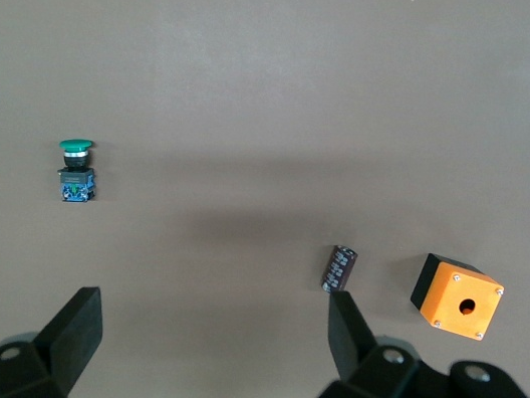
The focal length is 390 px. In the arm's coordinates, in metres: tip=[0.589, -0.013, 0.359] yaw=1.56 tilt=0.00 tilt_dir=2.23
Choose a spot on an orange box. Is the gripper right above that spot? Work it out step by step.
Orange box: at (455, 296)
Going straight down, the gripper lands at: (232, 172)
Offset right in the image ~ 0.279 m
Offset up in the image ~ -0.156 m
Image right, in the arm's axes = (cos(yaw), sin(yaw)) = (cos(1.56), sin(1.56)) = (0.011, 1.000)
Image up, in the arm's axes = (-sin(yaw), cos(yaw)) = (-1.000, 0.011)
Move = offset right * image right + offset up * image up = 0.279 * (0.011, 1.000) + (-0.156) * (-1.000, 0.011) = (0.159, 0.277) m
New position = tip + move = (0.589, -0.013) + (0.159, 0.277) = (0.748, 0.264) m
Length of the move = sqrt(0.159**2 + 0.277**2) = 0.319 m
Lined up (within 0.02 m)? 0.319 >= 0.02, so no
